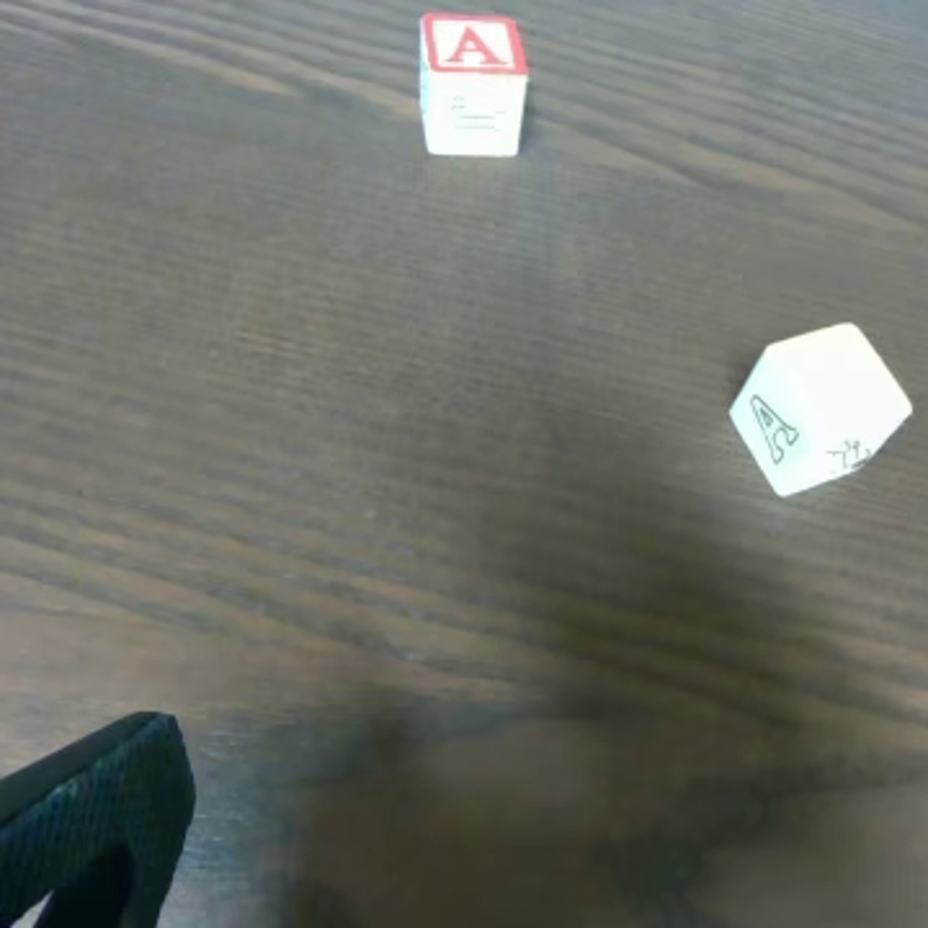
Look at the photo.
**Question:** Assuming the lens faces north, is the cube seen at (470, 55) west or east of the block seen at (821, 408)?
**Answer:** West.

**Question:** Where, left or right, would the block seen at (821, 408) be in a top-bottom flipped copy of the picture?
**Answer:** Right.

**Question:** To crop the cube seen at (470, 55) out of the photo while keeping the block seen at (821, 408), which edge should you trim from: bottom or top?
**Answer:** Top.

